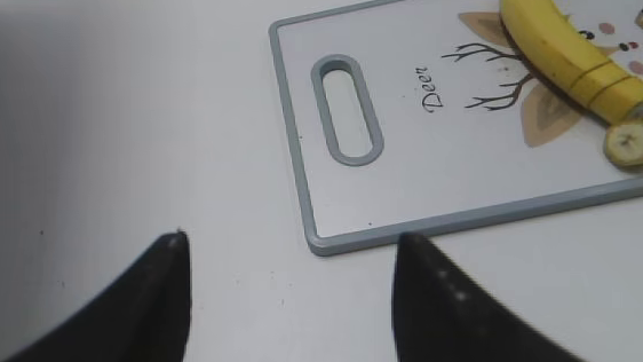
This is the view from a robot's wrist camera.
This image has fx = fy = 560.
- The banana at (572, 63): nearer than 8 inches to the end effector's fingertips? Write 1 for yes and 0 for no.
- 0
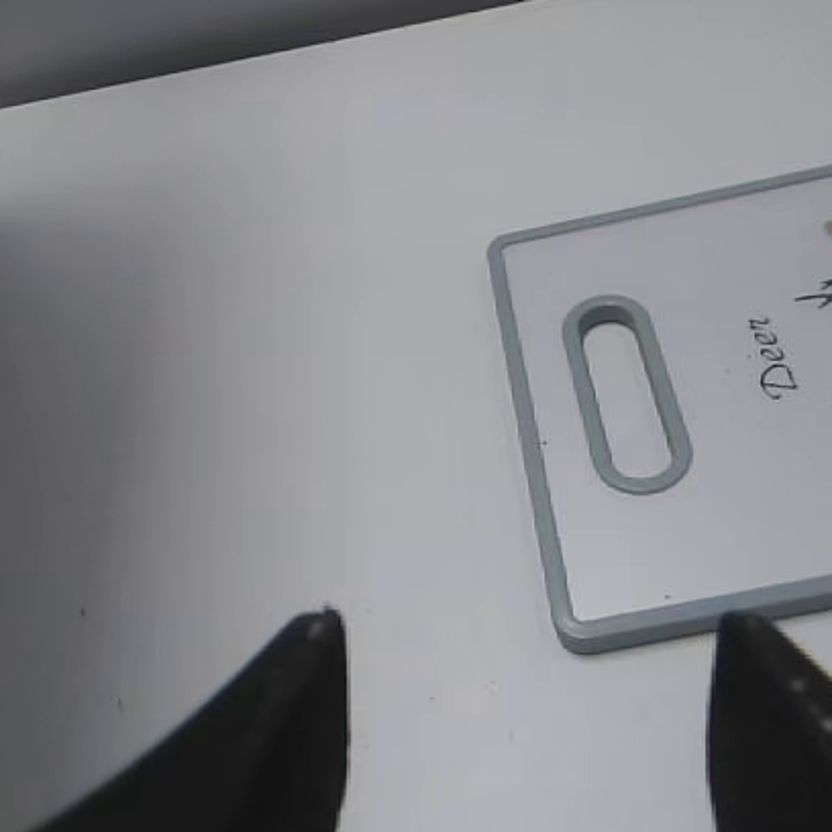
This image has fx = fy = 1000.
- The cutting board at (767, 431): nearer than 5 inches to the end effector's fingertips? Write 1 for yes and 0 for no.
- 0
